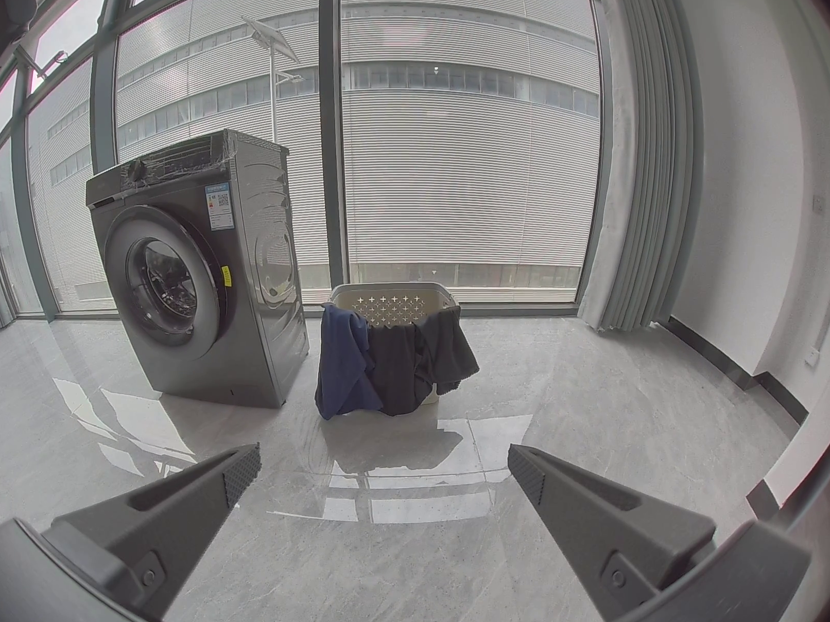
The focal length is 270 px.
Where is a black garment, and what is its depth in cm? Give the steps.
Pixel: (429, 353)
Edge pixels: (368, 376), (468, 345)
Span in pixels = √((468 - 368)² + (376 - 345)²) = 105 px
True span ≈ 28.9 cm
Depth = focal length × true span / span in pixels = 270 × 28.9 / 105 = 74.3 cm
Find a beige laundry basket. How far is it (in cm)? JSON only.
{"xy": [381, 303], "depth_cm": 95.5}
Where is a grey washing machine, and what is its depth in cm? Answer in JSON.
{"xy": [192, 221], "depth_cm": 57.4}
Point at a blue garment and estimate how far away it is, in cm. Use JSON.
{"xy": [343, 391], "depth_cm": 72.0}
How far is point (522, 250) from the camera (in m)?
1.379
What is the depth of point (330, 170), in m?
1.081
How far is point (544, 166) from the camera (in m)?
1.172
